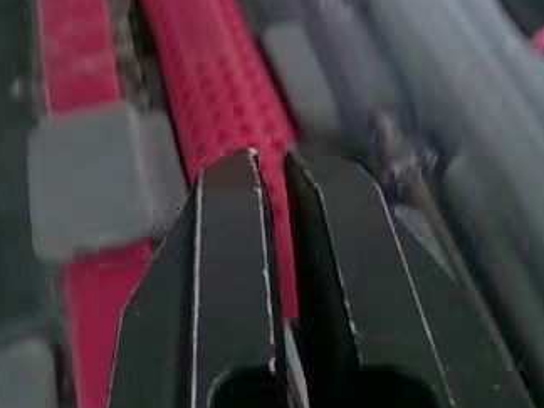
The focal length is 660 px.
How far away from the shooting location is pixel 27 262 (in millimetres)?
125

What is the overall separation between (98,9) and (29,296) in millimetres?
66

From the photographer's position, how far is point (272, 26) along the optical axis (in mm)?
148

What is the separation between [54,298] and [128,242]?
1.7 cm

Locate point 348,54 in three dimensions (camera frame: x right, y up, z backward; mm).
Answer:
(16, 32, -142)

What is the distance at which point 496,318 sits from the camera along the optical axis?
115 mm

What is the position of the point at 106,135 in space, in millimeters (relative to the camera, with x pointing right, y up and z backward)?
(-32, 13, -126)

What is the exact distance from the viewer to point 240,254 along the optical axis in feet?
0.222

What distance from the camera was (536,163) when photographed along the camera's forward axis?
11.6 centimetres

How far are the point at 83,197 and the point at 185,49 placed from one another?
0.131 ft

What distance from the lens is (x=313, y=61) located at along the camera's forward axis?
0.143m

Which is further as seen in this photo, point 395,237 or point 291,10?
point 291,10

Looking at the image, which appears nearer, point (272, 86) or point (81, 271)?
point (81, 271)

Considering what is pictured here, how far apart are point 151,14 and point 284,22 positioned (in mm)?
31

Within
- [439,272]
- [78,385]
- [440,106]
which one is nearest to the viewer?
[439,272]

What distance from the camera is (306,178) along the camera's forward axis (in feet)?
0.270

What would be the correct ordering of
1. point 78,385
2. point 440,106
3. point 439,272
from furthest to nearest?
1. point 440,106
2. point 78,385
3. point 439,272

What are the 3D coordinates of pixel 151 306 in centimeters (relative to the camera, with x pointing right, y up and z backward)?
(-1.2, -1.0, -6.4)

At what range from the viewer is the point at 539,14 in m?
0.136

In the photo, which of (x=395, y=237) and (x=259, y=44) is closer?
(x=395, y=237)

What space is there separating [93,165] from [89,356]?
3.7cm

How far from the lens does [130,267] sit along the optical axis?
11.2cm

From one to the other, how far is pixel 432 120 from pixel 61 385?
8.4cm
